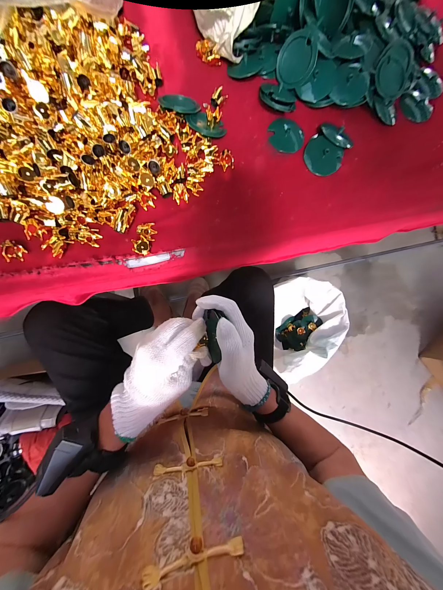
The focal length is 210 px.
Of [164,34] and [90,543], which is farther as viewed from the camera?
[164,34]

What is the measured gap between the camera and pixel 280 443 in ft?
0.97

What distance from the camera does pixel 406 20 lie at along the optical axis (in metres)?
0.44

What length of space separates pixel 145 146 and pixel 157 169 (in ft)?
0.16

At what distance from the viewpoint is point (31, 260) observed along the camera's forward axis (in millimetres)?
337

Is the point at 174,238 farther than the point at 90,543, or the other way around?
the point at 174,238

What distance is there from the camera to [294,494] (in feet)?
0.73

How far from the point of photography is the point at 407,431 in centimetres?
113.2

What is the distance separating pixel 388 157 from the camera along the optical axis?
450mm

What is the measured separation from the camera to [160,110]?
1.204 feet

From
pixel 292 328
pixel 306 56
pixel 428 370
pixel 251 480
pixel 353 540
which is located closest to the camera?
pixel 353 540

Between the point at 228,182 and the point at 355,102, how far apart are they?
1.061ft

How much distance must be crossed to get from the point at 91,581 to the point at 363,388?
1382 millimetres

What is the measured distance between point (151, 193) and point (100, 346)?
354 mm

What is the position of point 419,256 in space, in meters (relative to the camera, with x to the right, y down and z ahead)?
(1.205, -0.233, 1.253)

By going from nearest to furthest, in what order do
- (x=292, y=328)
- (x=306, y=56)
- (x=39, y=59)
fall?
(x=39, y=59) → (x=306, y=56) → (x=292, y=328)

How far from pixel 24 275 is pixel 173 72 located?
47.6 centimetres

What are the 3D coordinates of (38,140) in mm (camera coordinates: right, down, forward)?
(-275, -233, 309)

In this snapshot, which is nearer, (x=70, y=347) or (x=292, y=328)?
(x=70, y=347)

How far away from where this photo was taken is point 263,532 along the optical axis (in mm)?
177

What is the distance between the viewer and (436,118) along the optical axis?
467 mm

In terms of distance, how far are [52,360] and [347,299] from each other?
1.35m

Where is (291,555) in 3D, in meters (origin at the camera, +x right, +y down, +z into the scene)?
(0.054, 0.201, 0.158)
